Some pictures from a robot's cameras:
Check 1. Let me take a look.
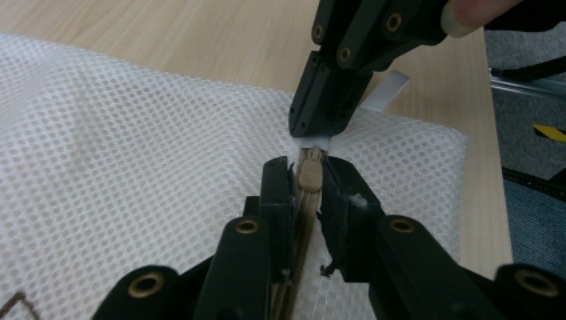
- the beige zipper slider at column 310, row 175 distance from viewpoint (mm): 118
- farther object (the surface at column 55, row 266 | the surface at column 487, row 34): surface at column 487, row 34
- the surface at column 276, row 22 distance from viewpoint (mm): 197
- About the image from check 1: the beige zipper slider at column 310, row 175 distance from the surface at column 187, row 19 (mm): 146
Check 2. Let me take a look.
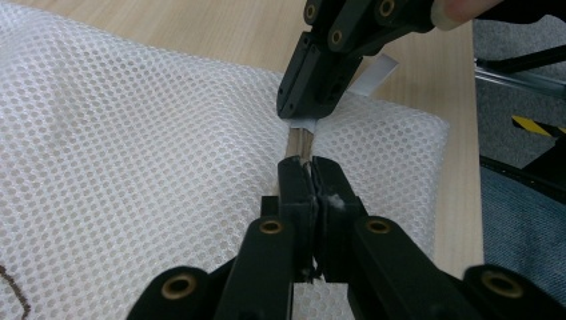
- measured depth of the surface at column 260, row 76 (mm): 156
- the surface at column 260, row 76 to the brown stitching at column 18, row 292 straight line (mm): 136
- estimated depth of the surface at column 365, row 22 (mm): 96
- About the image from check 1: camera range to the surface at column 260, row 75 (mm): 173
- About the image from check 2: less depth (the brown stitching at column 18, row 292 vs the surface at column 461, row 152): brown stitching at column 18, row 292
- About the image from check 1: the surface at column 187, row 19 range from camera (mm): 193
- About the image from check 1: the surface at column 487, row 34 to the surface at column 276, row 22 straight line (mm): 1324
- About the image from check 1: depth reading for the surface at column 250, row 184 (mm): 133
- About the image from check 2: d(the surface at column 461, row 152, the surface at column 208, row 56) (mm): 149
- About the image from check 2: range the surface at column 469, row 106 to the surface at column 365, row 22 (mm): 111
